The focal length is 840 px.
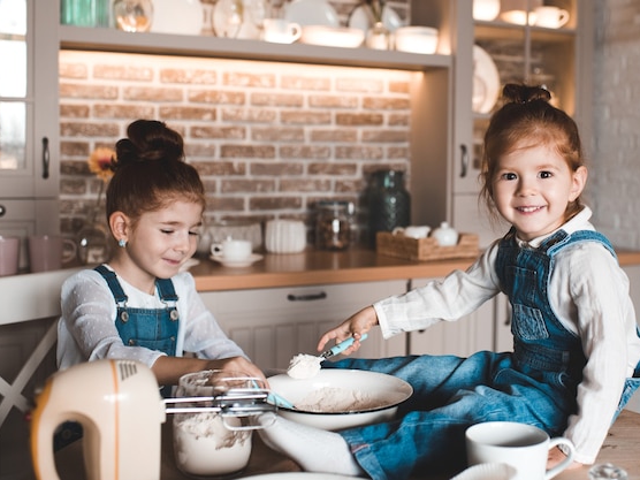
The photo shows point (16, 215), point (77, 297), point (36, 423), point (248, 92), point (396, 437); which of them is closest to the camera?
point (36, 423)

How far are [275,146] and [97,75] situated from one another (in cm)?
78

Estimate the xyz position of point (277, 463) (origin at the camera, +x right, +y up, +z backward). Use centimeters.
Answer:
(-6, -32, -122)

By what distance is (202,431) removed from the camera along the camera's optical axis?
1131 millimetres

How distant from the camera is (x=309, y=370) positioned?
1.35m

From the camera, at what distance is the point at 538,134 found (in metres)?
1.48

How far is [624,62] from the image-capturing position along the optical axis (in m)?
3.63

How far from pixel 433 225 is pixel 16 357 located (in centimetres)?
176

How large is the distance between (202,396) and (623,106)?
3033 millimetres

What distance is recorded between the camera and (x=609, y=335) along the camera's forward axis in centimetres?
128

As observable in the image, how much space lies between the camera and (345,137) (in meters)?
3.70

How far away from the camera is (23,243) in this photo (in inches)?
114

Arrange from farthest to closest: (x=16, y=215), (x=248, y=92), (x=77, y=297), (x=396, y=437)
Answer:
(x=248, y=92) > (x=16, y=215) > (x=77, y=297) > (x=396, y=437)

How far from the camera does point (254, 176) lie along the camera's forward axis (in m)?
3.54

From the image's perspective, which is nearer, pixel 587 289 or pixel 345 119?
pixel 587 289

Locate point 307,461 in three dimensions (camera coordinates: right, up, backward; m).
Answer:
(-0.02, -0.29, -1.11)

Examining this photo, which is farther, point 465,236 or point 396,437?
point 465,236

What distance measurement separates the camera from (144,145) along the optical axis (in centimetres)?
181

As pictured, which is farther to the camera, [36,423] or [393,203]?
[393,203]

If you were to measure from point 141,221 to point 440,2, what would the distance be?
2149mm

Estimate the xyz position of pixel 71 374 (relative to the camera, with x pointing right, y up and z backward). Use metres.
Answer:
(-0.27, -0.15, -0.92)

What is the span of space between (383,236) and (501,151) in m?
1.90

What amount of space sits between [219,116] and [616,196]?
5.76 ft
